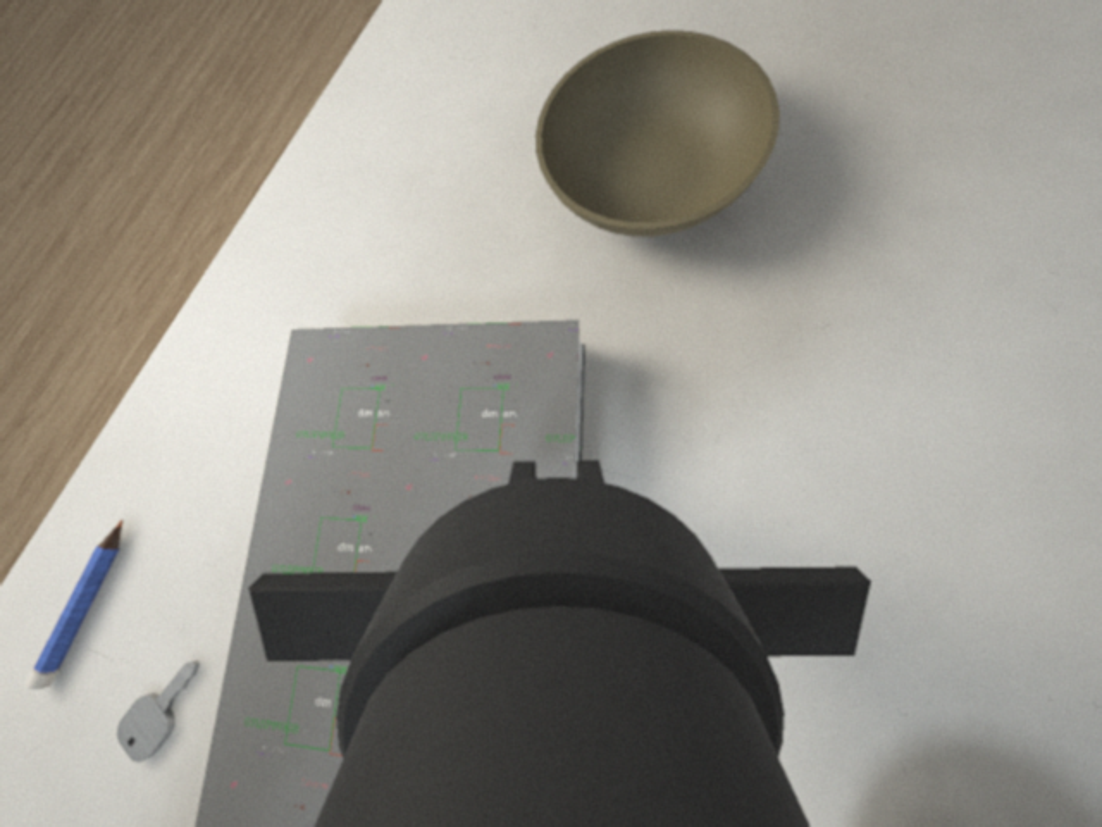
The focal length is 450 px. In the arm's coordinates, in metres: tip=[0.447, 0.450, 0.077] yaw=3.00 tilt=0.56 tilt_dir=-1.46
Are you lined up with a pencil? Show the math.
Pencil: pixel (74, 610)
Spot straight below the gripper: (562, 478)
Error right in the image ≈ -0.253 m
Error up in the image ≈ -0.057 m
Image right, in the arm's axes = (cos(yaw), sin(yaw)) = (cos(3.00), sin(3.00)) = (-0.990, 0.141)
Image up, in the arm's axes = (-sin(yaw), cos(yaw)) = (-0.141, -0.990)
Move = error right × image right + error up × image up = -0.253 × (-0.990, 0.141) + (-0.057) × (-0.141, -0.990) = (0.259, 0.021) m
Target = tip + move = (0.447, 0.450) + (0.259, 0.021) = (0.706, 0.471) m
Distance to move = √(0.259² + 0.021²) = 0.260 m
Lined up (within 0.02 m)? 0.260 ≥ 0.02, so no
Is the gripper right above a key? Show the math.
Key: pixel (152, 717)
Spot straight below the gripper: (562, 478)
Error right in the image ≈ -0.200 m
Error up in the image ≈ -0.103 m
Image right, in the arm's axes = (cos(yaw), sin(yaw)) = (cos(3.00), sin(3.00)) = (-0.990, 0.141)
Image up, in the arm's axes = (-sin(yaw), cos(yaw)) = (-0.141, -0.990)
Move = error right × image right + error up × image up = -0.200 × (-0.990, 0.141) + (-0.103) × (-0.141, -0.990) = (0.213, 0.074) m
Target = tip + move = (0.447, 0.450) + (0.213, 0.074) = (0.660, 0.524) m
Distance to move = √(0.213² + 0.074²) = 0.225 m
Lined up (within 0.02 m)? 0.225 ≥ 0.02, so no
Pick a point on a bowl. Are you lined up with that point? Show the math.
Bowl: pixel (656, 131)
Spot straight below the gripper: (562, 478)
Error right in the image ≈ 0.051 m
Error up in the image ≈ 0.186 m
Image right, in the arm's axes = (cos(yaw), sin(yaw)) = (cos(3.00), sin(3.00)) = (-0.990, 0.141)
Image up, in the arm's axes = (-sin(yaw), cos(yaw)) = (-0.141, -0.990)
Move = error right × image right + error up × image up = 0.051 × (-0.990, 0.141) + 0.186 × (-0.141, -0.990) = (-0.077, -0.177) m
Target = tip + move = (0.447, 0.450) + (-0.077, -0.177) = (0.370, 0.273) m
Distance to move = √((-0.077)² + (-0.177)²) = 0.193 m
Lined up (within 0.02 m)? 0.193 ≥ 0.02, so no
